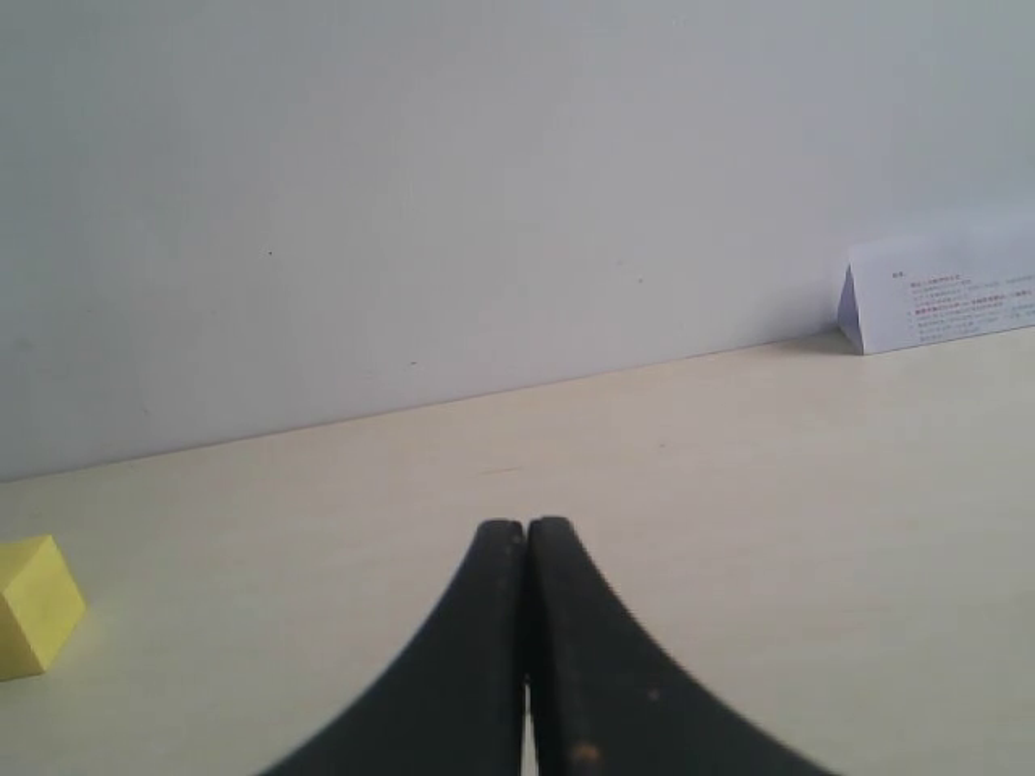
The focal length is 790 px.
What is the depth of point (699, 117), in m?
0.632
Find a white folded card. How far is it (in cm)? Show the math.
Pixel: (948, 291)
Edges: (928, 217), (948, 340)
Apparent size = sqrt((948 - 928)**2 + (340 - 217)**2) = 125 px
Actual size ~ 10.5 cm
Depth = focal length * actual size / apparent size = 790 * 10.5 / 125 = 66.4 cm
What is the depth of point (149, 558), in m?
0.535
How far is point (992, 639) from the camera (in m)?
0.347
